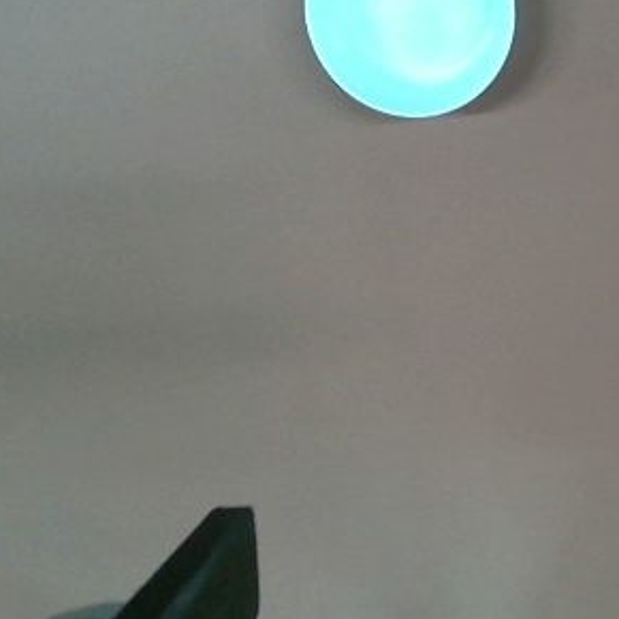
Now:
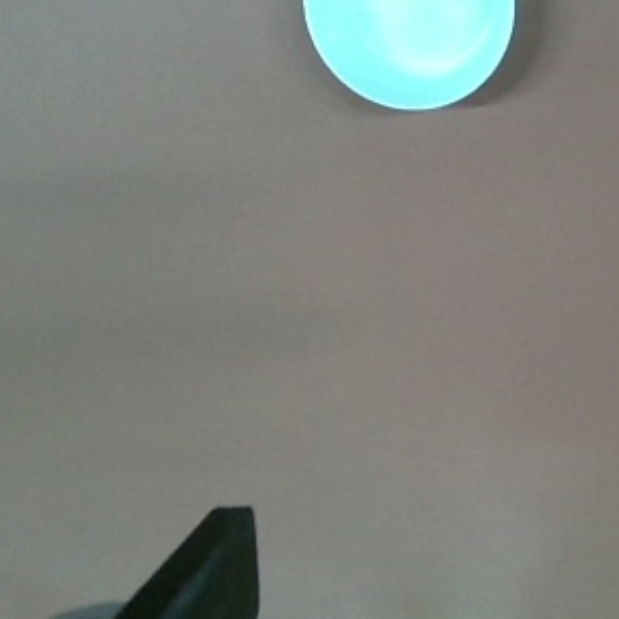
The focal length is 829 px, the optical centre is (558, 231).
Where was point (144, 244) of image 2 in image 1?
[145, 251]
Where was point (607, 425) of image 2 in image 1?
[607, 431]
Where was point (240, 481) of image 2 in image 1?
[238, 485]
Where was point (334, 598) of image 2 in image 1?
[334, 604]
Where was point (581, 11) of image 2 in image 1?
[582, 19]
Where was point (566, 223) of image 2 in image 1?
[567, 229]
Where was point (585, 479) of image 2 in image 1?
[586, 485]
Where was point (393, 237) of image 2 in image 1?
[394, 244]
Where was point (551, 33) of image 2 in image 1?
[552, 40]
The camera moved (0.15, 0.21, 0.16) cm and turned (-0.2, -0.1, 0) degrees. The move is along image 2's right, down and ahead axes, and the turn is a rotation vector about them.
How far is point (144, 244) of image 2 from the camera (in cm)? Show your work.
Match in image 1: (145, 251)
Lens distortion: small
Without the rotation = (145, 251) rotated by (0.2, 0.1, 0) degrees = (147, 248)
Shift in y = 248 − 244 = 4 px, too small to triangulate
Estimated depth ≈ 56.4 cm
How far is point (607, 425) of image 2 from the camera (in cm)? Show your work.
Match in image 1: (607, 431)
Lens distortion: small
Without the rotation = (607, 431) rotated by (0.2, 0.1, 0) degrees = (608, 428)
Shift in y = 428 − 425 = 3 px, too small to triangulate
Estimated depth ≈ 60.3 cm
